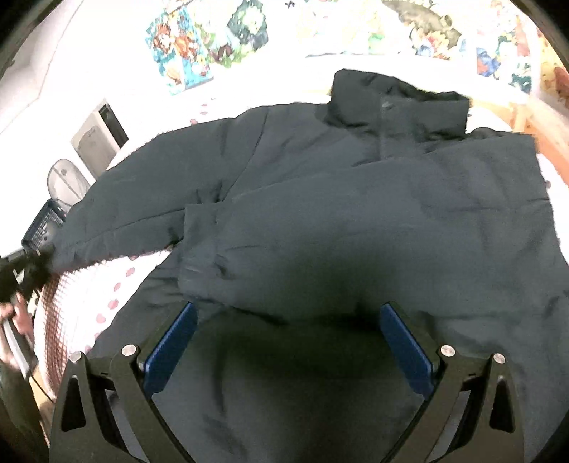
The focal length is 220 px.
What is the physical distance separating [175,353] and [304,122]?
0.37 metres

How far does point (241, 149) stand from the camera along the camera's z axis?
0.33m

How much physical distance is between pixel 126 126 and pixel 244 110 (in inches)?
39.92

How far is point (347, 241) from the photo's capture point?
0.19 meters

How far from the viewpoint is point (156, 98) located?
73.9cm

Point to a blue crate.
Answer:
[43,224]

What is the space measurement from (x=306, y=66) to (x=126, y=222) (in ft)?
2.10

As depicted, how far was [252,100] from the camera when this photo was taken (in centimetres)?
42.0

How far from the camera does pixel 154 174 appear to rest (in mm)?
303

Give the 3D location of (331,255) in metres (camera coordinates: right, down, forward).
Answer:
(0.041, 0.021, 0.188)

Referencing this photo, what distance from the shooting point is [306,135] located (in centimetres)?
33.0

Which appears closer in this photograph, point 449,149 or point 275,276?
point 275,276

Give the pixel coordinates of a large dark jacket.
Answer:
(356, 213)

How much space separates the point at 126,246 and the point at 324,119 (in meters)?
0.39

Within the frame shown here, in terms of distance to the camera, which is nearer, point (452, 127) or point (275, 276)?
point (275, 276)

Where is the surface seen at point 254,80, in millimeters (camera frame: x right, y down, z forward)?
(-102, -510, 621)

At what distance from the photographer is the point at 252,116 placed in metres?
0.37

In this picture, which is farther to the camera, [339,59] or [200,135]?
[339,59]

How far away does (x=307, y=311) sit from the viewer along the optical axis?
0.573ft
